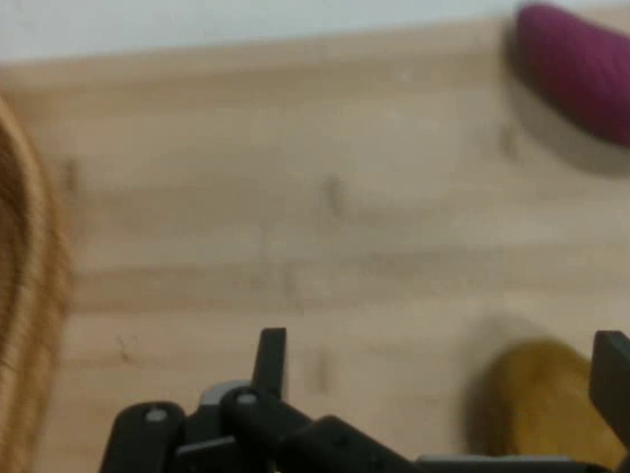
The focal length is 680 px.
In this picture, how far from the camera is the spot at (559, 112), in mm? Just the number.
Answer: 373
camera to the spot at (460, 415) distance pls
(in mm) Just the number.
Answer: 335
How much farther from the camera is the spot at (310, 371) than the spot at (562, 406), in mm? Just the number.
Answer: 62
